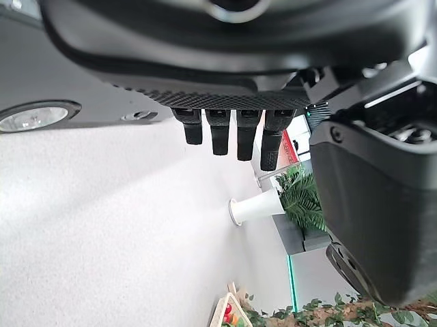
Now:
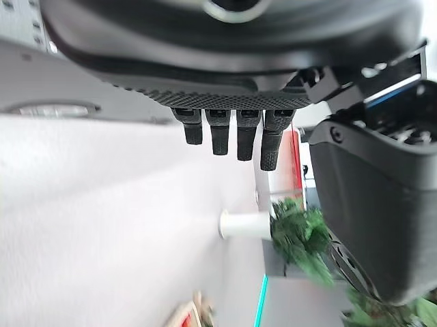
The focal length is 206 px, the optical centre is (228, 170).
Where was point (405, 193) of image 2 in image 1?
on the gripper
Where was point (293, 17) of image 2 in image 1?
on the gripper
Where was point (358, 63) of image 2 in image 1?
on the gripper
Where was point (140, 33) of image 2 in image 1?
on the gripper
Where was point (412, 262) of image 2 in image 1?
on the gripper
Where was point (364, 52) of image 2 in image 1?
on the gripper
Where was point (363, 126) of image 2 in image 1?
on the gripper
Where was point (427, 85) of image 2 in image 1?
on the gripper
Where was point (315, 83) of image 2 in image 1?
on the gripper
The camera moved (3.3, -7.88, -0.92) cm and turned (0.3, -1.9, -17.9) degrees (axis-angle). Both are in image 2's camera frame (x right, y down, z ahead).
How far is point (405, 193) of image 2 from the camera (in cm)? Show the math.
Same point in image 1: it moves with the camera, so can't triangulate
Depth: about 5.4 cm
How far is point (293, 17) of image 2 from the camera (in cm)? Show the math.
Same point in image 1: it moves with the camera, so can't triangulate
Depth: about 4.3 cm
